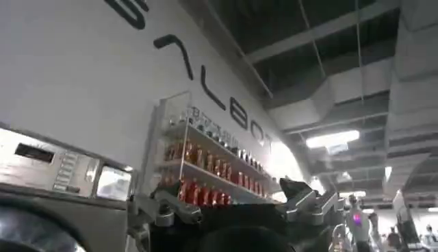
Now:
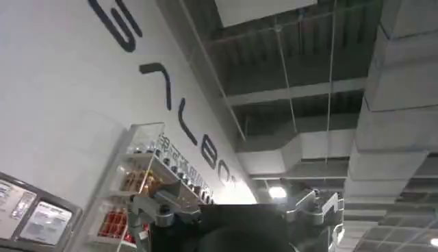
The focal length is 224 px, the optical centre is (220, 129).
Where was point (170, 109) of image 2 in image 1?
[192, 78]
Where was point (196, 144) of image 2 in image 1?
[224, 109]
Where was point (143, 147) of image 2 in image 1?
[175, 119]
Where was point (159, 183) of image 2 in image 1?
[197, 149]
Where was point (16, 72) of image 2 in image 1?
[49, 69]
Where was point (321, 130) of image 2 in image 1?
[352, 68]
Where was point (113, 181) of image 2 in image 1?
[156, 154]
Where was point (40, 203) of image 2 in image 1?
[103, 167]
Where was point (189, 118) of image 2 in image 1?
[213, 84]
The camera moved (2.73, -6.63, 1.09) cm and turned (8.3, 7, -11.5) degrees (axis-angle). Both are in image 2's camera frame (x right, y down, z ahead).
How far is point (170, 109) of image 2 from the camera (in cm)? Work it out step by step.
Match in image 1: (192, 78)
Lens distortion: small
With the camera's turn undone = (192, 78) rotated by (-8.3, -7, 11.5) degrees = (172, 103)
Shift in y = 103 - 109 = -6 px, too small to triangulate
Depth ≈ 254.0 cm
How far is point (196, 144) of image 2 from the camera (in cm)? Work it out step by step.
Match in image 1: (224, 109)
Lens distortion: small
With the camera's turn undone = (224, 109) rotated by (-8.3, -7, 11.5) degrees = (197, 140)
Shift in y = 140 - 144 = -4 px, too small to triangulate
Depth ≈ 299.6 cm
